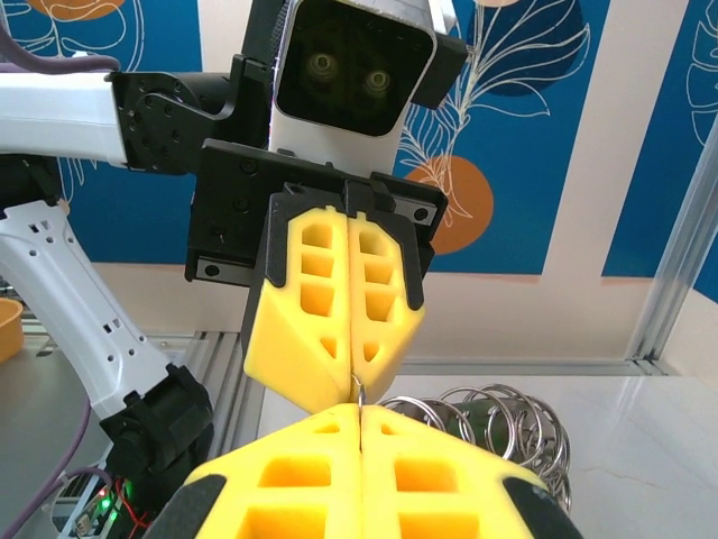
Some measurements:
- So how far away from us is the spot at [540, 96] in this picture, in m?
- 0.62 meters
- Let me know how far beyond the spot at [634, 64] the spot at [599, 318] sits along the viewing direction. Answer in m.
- 0.19 meters
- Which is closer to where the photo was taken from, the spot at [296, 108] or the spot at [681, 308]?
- the spot at [296, 108]
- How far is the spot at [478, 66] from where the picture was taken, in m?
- 0.60 meters
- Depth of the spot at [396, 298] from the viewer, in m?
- 0.13 meters
